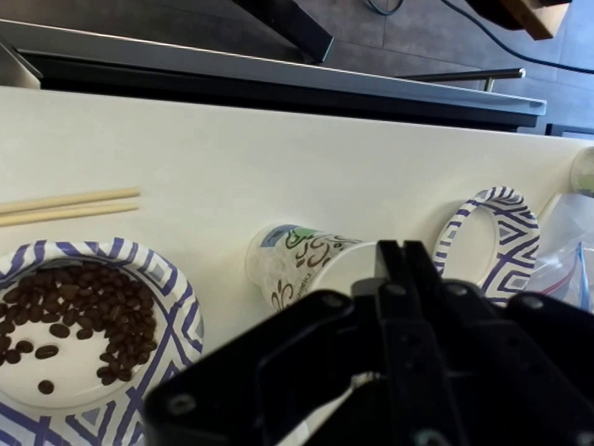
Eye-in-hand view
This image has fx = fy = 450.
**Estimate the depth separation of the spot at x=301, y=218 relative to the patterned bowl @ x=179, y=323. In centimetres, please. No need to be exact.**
7 centimeters

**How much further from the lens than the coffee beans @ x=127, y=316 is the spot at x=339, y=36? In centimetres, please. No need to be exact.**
97 centimeters

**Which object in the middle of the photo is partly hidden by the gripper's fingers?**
A paper cup

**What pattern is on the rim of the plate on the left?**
The rim has a geometric pattern of bluish-purple and white stripes.

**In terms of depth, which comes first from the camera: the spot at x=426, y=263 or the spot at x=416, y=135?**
the spot at x=426, y=263

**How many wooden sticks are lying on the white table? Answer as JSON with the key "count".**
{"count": 2}

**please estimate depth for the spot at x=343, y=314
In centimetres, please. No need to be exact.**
12 centimeters

